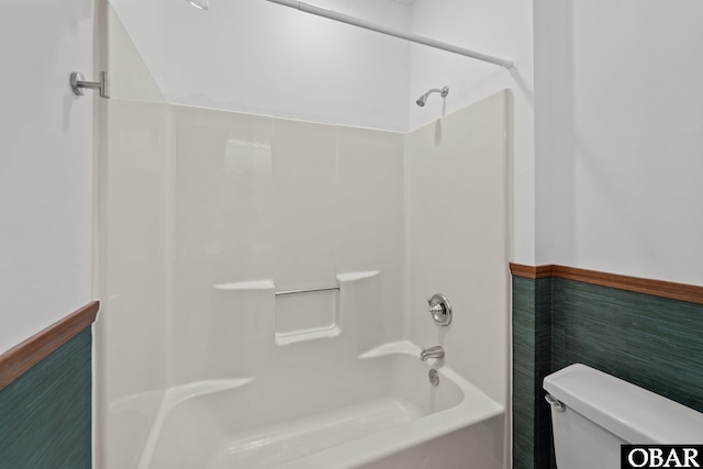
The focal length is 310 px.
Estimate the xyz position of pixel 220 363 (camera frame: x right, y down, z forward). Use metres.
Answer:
(-0.67, 0.65, 1.55)

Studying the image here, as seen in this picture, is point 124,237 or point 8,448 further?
point 124,237

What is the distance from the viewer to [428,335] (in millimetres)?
1744

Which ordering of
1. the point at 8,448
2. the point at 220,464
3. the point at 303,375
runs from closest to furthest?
the point at 8,448 < the point at 220,464 < the point at 303,375

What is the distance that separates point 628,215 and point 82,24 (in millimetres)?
1596

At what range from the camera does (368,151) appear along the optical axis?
1.86 metres

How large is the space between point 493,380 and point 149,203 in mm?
1583

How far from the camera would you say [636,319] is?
0.97 meters

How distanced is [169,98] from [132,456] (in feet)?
4.90

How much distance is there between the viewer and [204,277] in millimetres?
1531

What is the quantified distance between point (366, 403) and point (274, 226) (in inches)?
45.5

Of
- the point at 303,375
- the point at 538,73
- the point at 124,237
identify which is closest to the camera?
the point at 124,237

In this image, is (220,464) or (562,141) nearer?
(562,141)

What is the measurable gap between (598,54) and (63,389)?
1793 millimetres

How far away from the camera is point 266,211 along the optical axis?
1638 mm

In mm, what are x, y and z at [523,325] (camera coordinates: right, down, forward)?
(683, 362, 1213)

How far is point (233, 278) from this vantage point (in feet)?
5.19

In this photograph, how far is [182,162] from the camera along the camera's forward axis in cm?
149

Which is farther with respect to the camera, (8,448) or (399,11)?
(399,11)

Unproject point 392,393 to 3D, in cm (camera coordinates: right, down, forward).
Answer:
(25, 96, 184)

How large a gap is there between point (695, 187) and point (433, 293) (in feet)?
3.61

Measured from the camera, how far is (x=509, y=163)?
4.11 feet

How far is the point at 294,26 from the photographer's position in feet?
5.89
